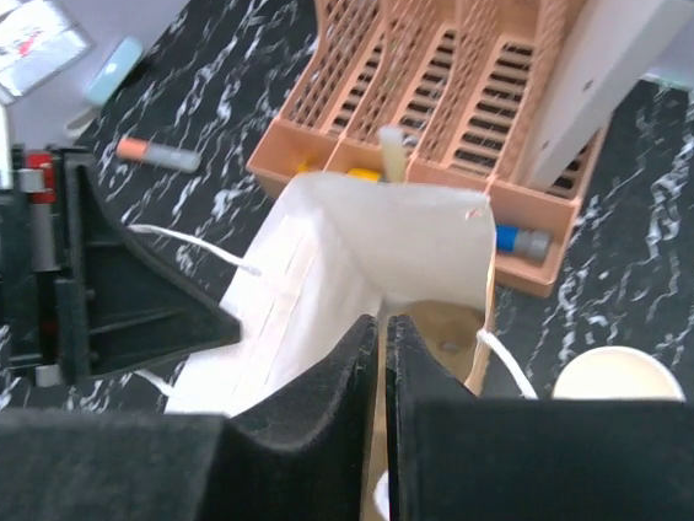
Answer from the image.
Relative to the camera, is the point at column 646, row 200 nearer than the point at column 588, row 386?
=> No
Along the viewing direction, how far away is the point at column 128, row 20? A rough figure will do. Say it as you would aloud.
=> Thirty-one inches
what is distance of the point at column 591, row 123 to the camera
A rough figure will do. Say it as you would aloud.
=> Fifteen inches
